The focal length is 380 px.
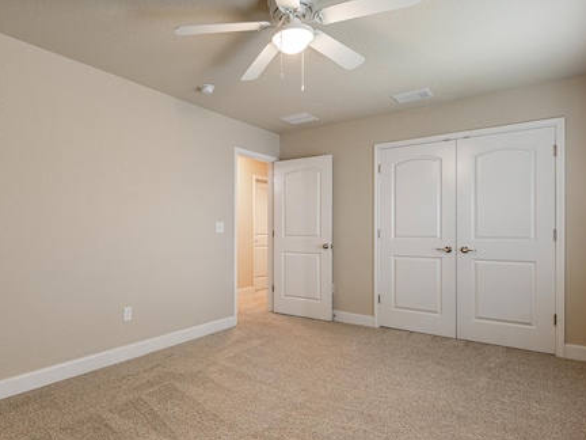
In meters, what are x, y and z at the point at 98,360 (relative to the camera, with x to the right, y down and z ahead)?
(-1.65, 1.19, 2.98)

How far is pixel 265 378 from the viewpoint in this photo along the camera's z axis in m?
2.97

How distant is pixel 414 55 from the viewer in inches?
124

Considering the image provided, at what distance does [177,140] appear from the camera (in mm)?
3866

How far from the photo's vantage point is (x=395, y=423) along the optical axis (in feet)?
7.88

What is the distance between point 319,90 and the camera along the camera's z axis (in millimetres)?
3804

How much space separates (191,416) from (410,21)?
288 cm

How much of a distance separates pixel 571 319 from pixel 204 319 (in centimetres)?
351

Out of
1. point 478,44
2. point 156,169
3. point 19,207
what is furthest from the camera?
point 156,169

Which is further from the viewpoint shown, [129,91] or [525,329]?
[525,329]

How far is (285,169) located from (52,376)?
3.69 metres

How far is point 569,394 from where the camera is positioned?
2.98 metres

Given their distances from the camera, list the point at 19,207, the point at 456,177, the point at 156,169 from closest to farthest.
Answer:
the point at 19,207
the point at 156,169
the point at 456,177

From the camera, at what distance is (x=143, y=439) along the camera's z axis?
198 centimetres

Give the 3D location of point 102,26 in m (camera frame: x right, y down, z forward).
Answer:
(-1.28, -1.29, 2.43)

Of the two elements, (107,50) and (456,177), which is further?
(456,177)

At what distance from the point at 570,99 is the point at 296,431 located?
376 centimetres

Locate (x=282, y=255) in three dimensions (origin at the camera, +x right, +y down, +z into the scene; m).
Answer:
(-0.18, 0.51, 5.32)

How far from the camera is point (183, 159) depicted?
3944 mm

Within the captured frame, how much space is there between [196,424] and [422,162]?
361 cm

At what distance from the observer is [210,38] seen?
2.64 meters

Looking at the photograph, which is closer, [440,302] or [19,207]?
[19,207]

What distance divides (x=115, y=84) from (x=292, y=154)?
2.68 metres
